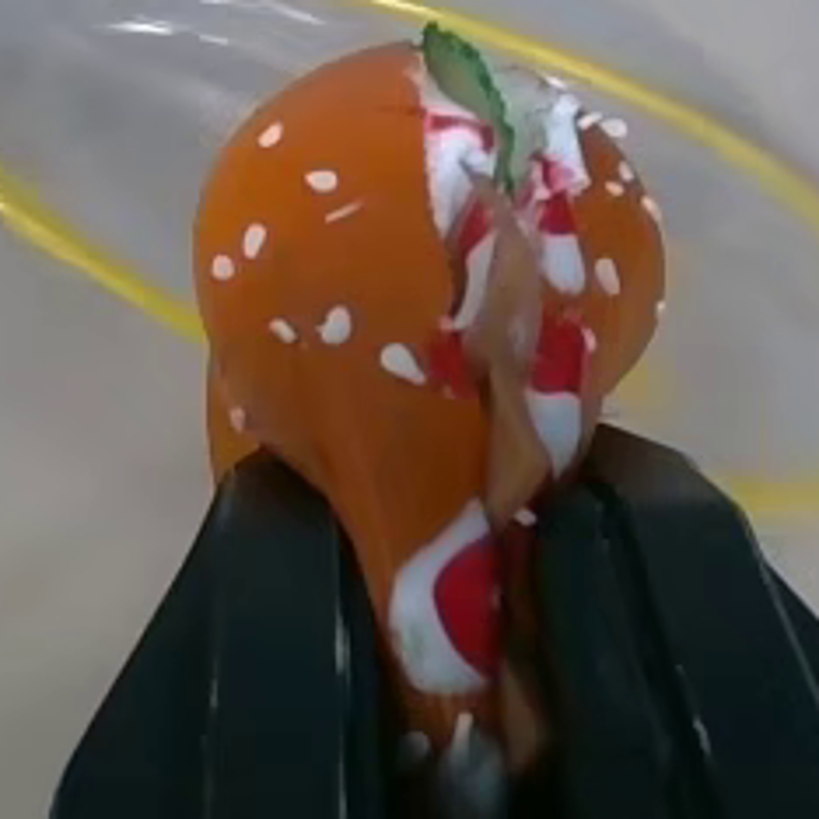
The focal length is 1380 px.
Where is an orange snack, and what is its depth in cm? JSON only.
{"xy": [425, 229], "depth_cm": 7.6}
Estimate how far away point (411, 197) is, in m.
0.077
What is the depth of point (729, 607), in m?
0.067
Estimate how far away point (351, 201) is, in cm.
7.7
